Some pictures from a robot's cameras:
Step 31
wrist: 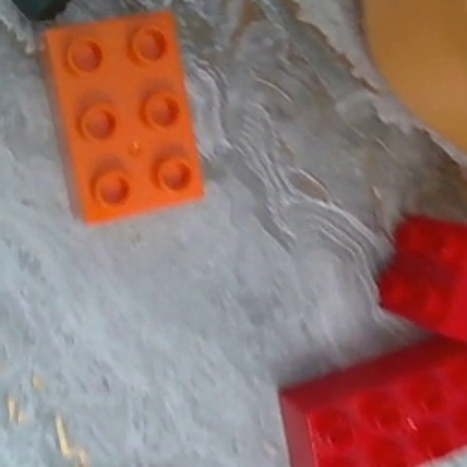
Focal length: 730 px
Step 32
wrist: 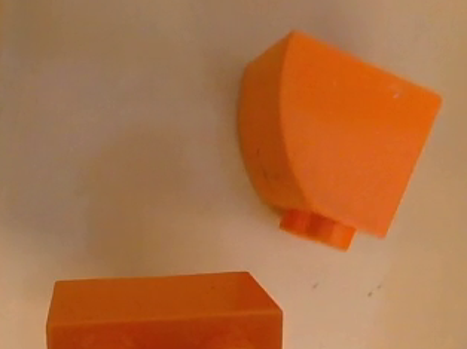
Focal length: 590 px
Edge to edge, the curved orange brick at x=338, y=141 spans 40 millimetres.
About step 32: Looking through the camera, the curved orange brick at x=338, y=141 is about 108 millimetres away.
